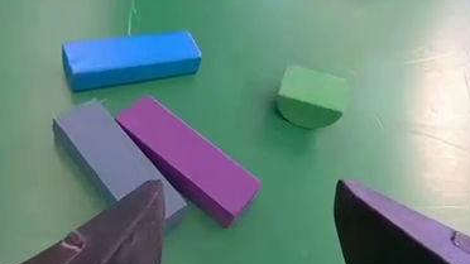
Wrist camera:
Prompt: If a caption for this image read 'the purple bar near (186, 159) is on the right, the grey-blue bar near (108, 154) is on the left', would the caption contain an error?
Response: No.

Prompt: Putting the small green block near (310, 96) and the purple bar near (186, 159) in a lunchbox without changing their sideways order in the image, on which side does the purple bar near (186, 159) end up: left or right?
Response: Left.

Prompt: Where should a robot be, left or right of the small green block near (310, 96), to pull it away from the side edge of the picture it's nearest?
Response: Left.

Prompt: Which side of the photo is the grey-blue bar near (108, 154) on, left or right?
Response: Left.

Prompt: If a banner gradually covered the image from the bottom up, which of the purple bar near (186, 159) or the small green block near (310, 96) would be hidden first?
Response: The purple bar.

